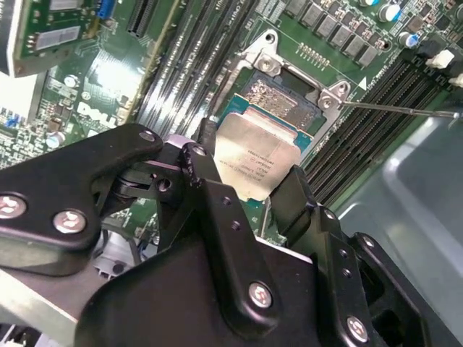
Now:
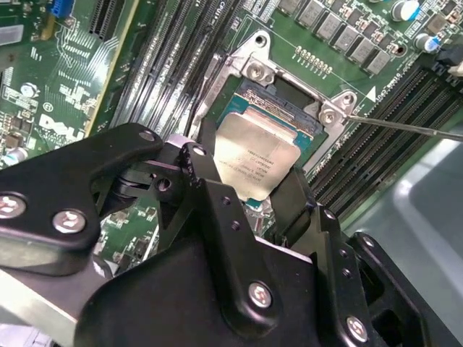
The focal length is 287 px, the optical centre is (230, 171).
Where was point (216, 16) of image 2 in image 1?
[233, 18]
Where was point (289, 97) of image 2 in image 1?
[293, 86]
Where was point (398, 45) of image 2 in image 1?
[385, 42]
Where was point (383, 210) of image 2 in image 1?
[374, 186]
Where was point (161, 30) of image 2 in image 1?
[186, 30]
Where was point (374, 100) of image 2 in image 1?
[365, 88]
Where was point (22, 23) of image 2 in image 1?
[80, 24]
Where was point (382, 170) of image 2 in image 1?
[372, 149]
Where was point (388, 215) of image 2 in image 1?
[378, 191]
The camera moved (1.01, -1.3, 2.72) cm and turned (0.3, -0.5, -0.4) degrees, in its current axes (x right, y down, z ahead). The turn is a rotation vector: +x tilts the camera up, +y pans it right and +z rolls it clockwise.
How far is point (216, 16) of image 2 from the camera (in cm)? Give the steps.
Same point in image 1: (233, 18)
Lens distortion: small
With the camera's turn undone = (233, 18) rotated by (-0.3, 0.5, 0.4) degrees = (237, 20)
Parallax in x = 237 - 216 = 21 px
Pixels from centre = 237 - 230 = 7 px
Depth = (focal length * move right - pixels from centre * move ahead) / parallax = (287 * 1.01 - 7 * 2.72) / 21 = (289.87 - 19.04) / 21 = 270.83 / 21 = 12.9 cm
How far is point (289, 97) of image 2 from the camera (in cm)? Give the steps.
Same point in image 1: (293, 86)
Lens distortion: small
With the camera's turn undone = (293, 86) rotated by (-0.3, 0.5, 0.4) degrees = (296, 88)
Parallax in y = 88 - 97 = -9 px, too small to triangulate
Estimated depth: about 15.3 cm
